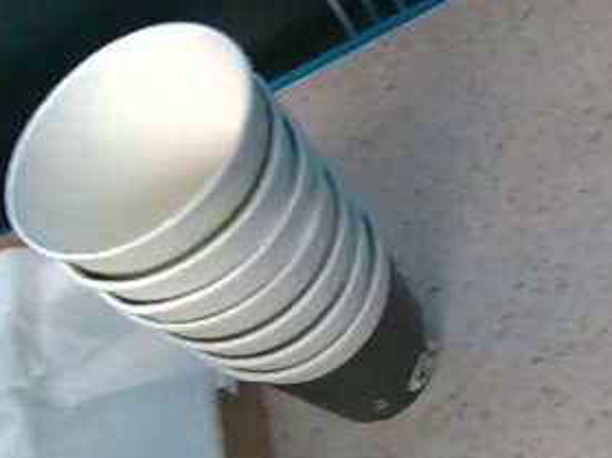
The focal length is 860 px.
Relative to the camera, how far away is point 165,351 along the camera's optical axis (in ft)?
1.453

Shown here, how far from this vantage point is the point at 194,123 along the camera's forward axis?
29.0 centimetres

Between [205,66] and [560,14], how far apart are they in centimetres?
27.7

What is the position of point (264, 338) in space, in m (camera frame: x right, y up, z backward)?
(-0.014, -0.038, -0.305)

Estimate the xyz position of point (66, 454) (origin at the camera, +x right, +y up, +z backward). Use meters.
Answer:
(-0.115, -0.109, -0.434)

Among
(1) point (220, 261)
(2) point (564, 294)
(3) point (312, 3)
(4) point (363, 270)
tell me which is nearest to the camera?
(1) point (220, 261)

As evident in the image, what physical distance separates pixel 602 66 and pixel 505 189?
89 mm

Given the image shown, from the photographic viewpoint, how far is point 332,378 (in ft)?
1.141

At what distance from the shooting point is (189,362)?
434 millimetres

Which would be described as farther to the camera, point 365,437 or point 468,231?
point 468,231

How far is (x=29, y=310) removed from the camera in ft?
1.618

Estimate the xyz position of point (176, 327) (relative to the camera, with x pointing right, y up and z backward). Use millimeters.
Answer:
(-42, -33, -294)

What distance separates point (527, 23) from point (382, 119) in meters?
0.102

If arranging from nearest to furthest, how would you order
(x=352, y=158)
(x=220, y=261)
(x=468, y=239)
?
1. (x=220, y=261)
2. (x=468, y=239)
3. (x=352, y=158)

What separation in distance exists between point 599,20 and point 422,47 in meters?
0.108

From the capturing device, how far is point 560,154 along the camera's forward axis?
17.30 inches

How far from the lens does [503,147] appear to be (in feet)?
1.502

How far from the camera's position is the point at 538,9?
1.612 ft

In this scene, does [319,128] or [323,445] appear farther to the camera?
[319,128]

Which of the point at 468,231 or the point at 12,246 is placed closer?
the point at 468,231

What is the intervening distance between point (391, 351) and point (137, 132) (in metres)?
0.139

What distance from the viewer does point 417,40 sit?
20.61 inches

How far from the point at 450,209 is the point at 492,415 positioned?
4.57 inches
